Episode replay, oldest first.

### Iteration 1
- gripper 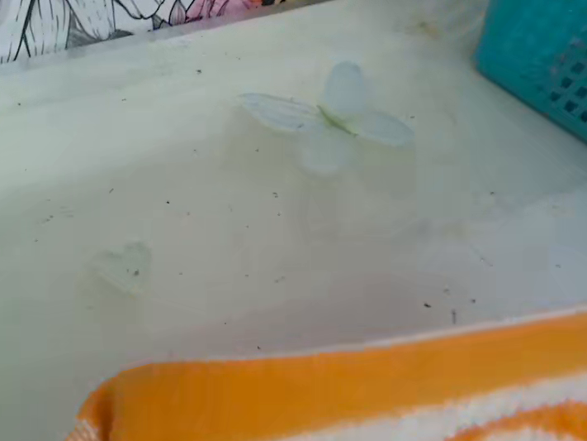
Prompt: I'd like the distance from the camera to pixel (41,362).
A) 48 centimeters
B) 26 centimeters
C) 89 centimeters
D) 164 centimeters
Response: B

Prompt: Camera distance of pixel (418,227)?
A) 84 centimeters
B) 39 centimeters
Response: B

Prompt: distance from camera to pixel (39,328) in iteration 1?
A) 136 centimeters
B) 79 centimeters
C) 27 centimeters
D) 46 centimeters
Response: C


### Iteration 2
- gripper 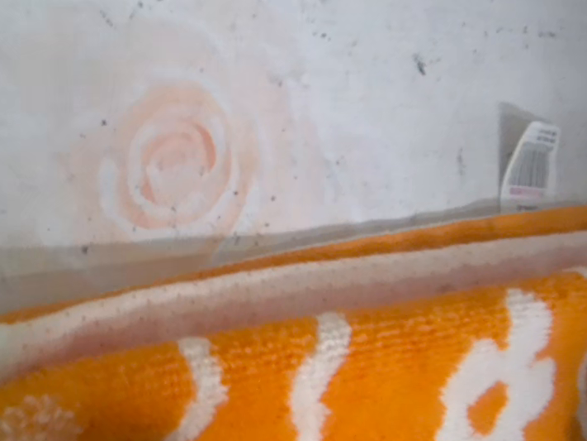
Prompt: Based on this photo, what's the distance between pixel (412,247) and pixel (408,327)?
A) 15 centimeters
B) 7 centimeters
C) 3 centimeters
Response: C

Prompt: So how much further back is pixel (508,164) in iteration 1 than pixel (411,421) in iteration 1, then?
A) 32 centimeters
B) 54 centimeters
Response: A


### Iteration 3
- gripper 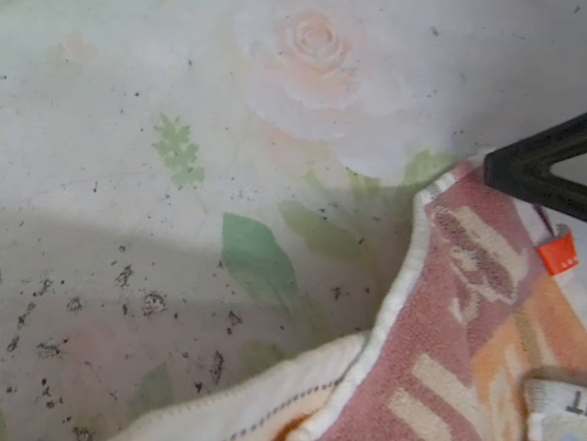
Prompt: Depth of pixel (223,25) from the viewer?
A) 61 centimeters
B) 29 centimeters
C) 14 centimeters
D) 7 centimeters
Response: B

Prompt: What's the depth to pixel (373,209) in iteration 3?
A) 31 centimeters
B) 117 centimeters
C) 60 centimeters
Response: A


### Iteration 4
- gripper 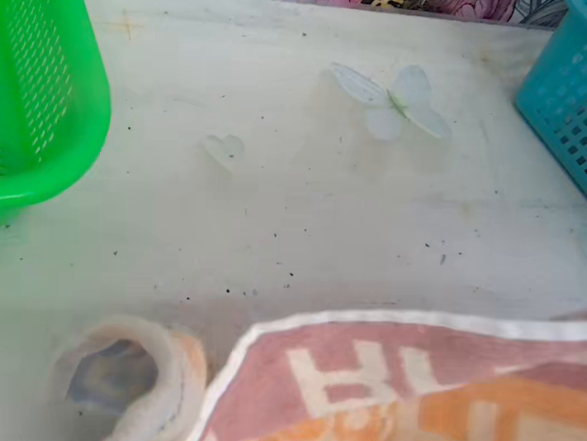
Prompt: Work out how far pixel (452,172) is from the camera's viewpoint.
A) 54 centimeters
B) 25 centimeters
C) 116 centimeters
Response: A

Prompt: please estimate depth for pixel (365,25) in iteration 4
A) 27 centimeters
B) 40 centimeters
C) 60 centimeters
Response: C

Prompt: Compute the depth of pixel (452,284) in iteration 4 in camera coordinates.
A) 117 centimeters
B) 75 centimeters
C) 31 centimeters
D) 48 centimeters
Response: D

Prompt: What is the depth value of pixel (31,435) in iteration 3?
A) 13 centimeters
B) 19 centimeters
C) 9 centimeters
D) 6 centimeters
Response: B

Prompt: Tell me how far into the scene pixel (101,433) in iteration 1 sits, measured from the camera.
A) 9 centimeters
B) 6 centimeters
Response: A

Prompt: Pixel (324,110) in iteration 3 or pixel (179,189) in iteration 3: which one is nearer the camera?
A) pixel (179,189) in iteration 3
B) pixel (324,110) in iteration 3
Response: A

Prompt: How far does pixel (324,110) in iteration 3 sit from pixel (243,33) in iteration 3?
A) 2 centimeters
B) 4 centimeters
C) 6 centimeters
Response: C

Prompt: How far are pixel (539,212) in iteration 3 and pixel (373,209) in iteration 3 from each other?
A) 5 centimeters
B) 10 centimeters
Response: B

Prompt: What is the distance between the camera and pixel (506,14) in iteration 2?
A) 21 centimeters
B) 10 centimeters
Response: A

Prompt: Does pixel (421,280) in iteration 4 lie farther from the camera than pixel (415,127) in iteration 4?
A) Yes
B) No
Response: B

